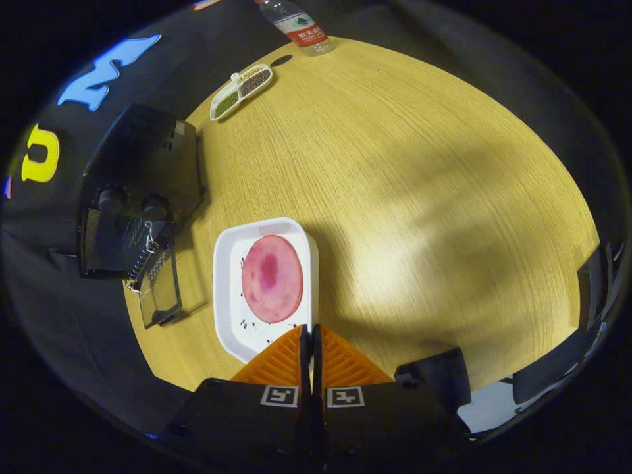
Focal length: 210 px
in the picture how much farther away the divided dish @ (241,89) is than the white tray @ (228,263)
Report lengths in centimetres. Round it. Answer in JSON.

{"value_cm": 8}

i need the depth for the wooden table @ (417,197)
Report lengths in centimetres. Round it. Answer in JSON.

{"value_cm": 15}

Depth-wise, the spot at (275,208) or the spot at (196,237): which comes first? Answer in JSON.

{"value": "spot at (275,208)"}

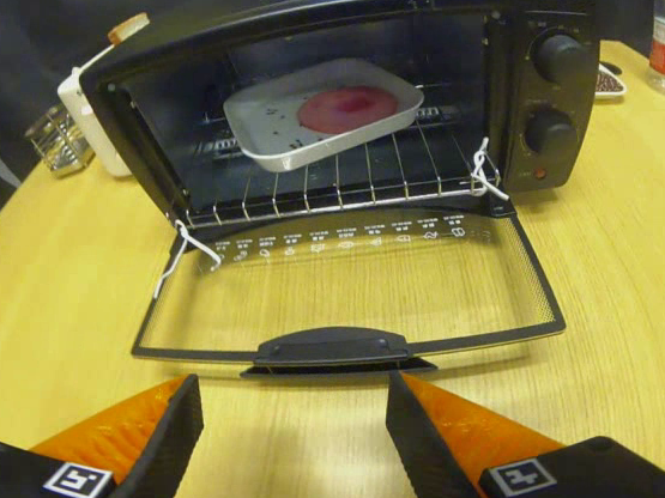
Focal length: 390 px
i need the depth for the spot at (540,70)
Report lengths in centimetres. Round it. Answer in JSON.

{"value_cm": 19}

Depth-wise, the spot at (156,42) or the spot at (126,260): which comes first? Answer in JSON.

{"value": "spot at (156,42)"}

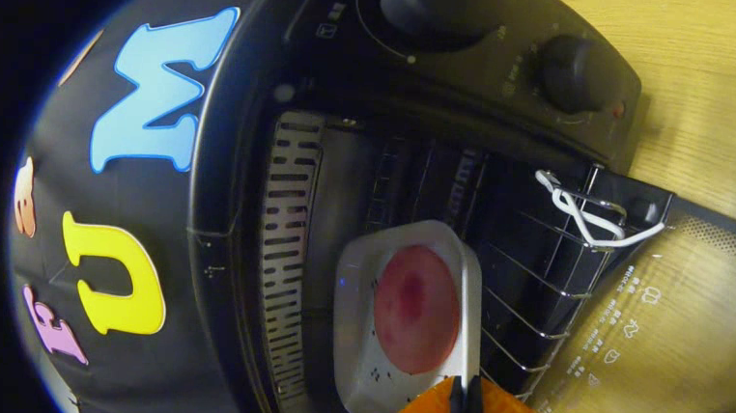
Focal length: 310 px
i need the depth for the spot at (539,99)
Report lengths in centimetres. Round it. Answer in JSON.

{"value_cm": 10}

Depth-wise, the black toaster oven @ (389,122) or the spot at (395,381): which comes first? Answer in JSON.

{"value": "black toaster oven @ (389,122)"}

